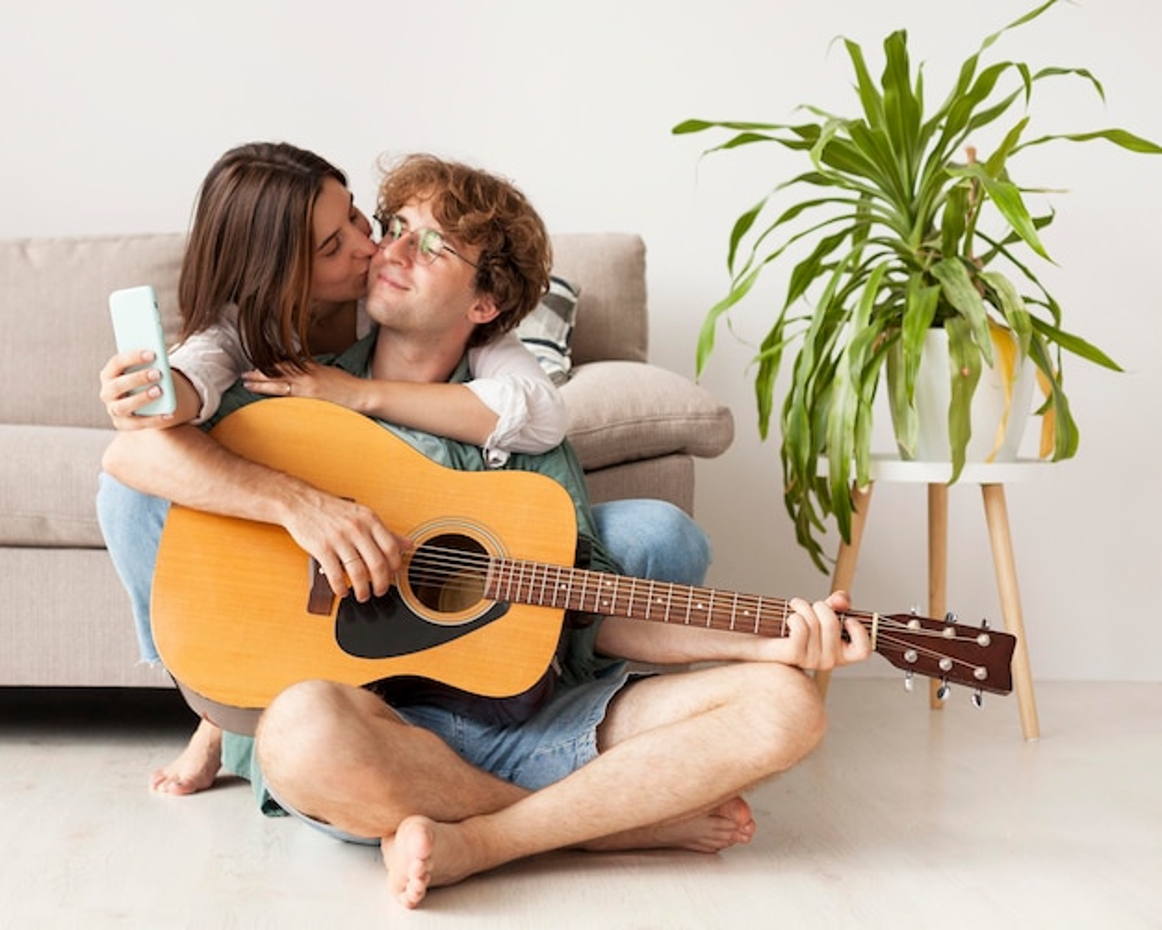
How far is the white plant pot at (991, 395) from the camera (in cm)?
238.1
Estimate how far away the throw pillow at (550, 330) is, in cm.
254.9
